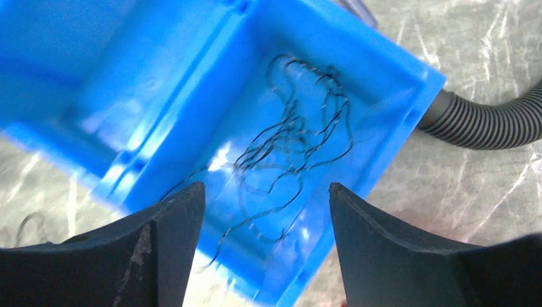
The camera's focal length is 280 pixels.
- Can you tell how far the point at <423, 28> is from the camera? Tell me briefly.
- About 301 millimetres from the camera.
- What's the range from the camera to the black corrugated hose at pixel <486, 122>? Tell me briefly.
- Roughly 260 millimetres from the viewpoint.
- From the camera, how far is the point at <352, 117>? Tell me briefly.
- It's about 298 millimetres away.
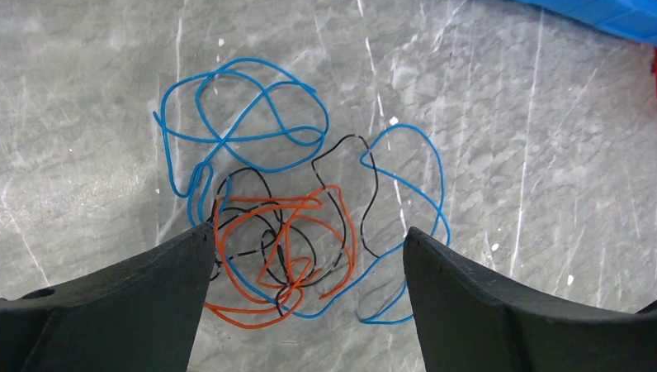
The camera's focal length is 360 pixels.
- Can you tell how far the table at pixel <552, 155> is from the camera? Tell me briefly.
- About 330 millimetres from the camera.
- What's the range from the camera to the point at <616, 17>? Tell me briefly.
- Roughly 302 millimetres from the viewpoint.
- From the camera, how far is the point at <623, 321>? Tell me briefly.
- It's about 42 millimetres away.
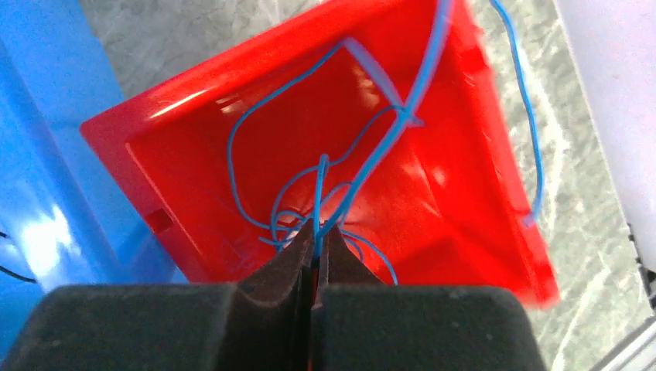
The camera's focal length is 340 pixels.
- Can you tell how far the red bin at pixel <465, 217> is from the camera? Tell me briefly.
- About 181 millimetres from the camera.
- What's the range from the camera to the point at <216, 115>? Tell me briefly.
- Roughly 169 millimetres from the viewpoint.
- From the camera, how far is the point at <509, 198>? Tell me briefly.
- It's about 134 millimetres away.
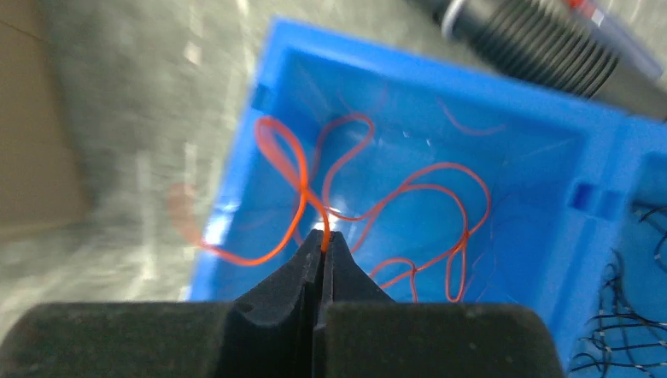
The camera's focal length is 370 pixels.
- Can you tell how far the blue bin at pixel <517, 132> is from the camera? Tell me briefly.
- About 176 millimetres from the camera.
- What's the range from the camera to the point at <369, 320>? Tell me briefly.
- Roughly 32 millimetres from the viewpoint.
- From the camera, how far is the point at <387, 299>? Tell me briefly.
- It's about 79 millimetres away.
